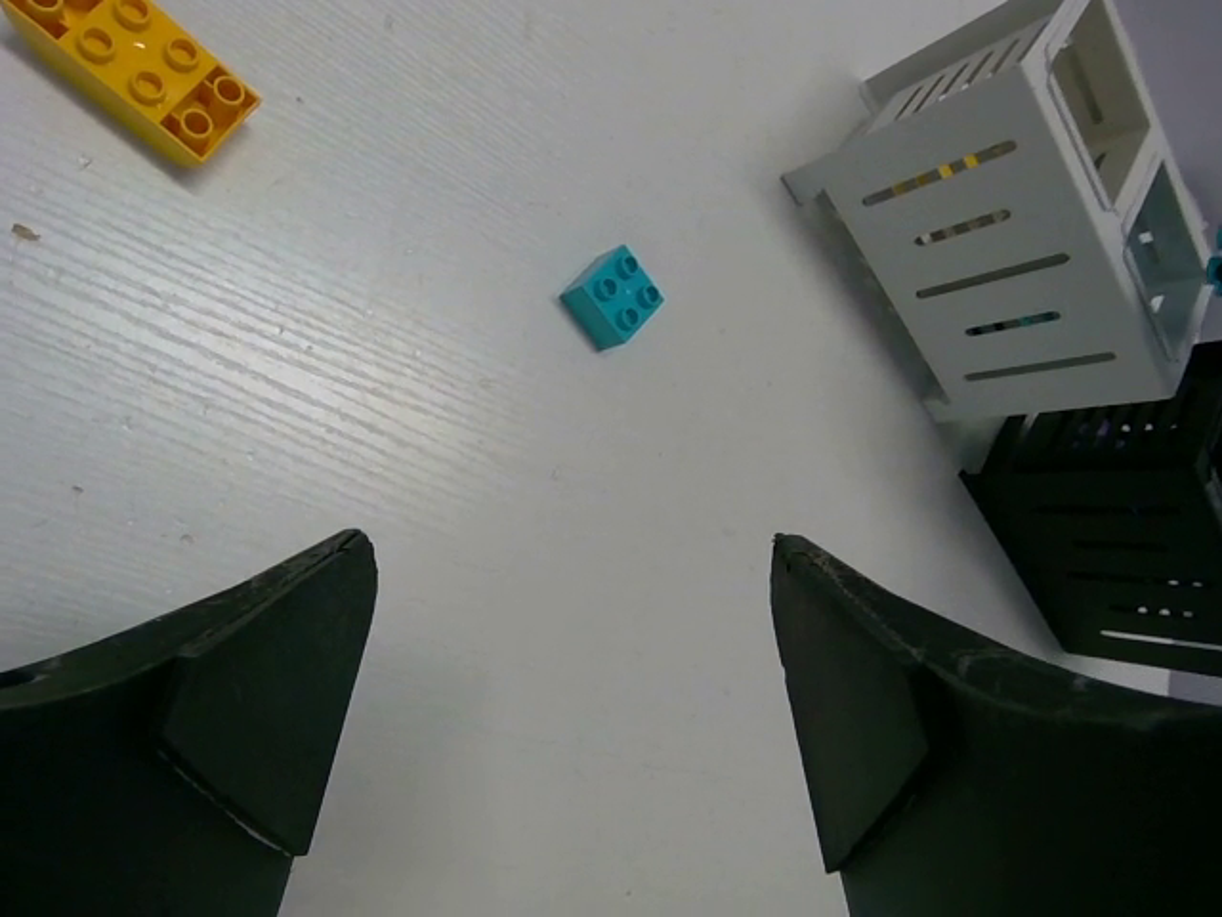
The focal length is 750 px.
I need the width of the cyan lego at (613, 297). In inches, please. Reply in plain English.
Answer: Close to 1.5 in.
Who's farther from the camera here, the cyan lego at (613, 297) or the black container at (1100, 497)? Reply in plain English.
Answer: I think the black container.
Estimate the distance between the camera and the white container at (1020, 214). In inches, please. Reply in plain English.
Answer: Estimated at 13.7 in.
